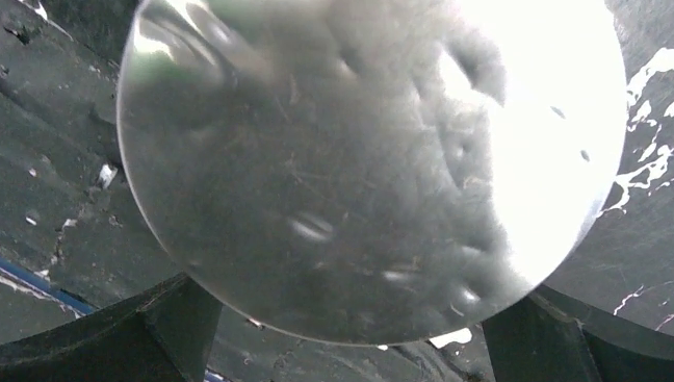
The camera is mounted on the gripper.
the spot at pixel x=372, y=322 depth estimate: 3.5 inches
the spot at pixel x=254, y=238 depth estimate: 3.2 inches
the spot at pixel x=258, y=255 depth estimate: 3.3 inches
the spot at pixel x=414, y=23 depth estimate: 2.5 inches
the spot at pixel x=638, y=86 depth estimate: 5.2 inches
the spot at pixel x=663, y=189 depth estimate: 5.7 inches
